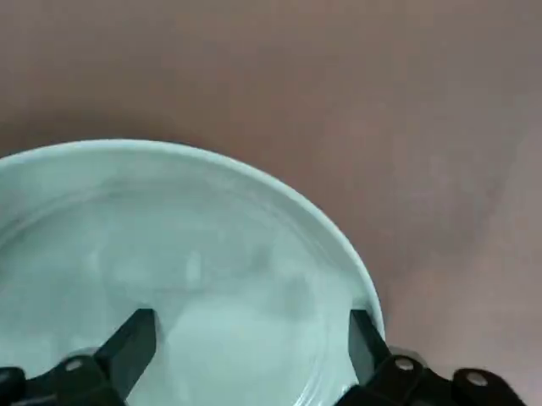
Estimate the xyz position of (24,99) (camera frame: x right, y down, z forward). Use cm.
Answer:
(-8.5, -3.7, 11.2)

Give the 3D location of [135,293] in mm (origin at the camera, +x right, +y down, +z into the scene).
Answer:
(-57, 36, 137)

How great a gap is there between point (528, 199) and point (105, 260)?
0.197m

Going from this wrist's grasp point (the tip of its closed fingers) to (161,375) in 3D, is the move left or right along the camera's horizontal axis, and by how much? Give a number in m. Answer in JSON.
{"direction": "left", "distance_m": 0.043}

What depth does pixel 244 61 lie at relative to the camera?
0.391 ft

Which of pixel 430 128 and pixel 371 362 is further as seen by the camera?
pixel 430 128

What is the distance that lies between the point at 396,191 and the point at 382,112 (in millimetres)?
36

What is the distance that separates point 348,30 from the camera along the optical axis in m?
0.123

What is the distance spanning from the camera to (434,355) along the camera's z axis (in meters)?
0.179

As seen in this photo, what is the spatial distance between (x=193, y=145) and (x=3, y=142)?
0.066 metres

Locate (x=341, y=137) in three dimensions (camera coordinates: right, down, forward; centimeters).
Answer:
(2.8, -2.9, 13.4)

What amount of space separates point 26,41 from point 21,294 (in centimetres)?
9.5

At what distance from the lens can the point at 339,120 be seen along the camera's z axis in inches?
5.19

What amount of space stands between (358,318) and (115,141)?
110 millimetres

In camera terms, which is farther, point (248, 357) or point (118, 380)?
point (248, 357)

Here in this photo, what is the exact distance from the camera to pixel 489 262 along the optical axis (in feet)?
0.547

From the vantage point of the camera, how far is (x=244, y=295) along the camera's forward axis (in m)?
0.145

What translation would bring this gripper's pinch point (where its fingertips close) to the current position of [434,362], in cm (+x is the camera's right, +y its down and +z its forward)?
(9.8, 3.5, 2.4)

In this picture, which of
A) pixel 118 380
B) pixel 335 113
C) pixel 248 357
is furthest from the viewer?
pixel 248 357

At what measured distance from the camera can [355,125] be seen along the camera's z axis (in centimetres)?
13.4

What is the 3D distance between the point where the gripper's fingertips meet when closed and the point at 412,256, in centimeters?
8.1

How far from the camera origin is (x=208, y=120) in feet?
0.404

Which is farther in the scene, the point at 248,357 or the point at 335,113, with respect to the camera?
the point at 248,357

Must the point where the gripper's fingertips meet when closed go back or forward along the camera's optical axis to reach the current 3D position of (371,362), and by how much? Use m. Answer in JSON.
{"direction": "back", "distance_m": 0.049}

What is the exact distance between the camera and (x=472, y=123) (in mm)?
143

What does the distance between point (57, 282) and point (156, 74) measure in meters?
0.091

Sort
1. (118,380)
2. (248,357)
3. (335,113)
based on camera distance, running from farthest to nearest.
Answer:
(248,357) → (335,113) → (118,380)
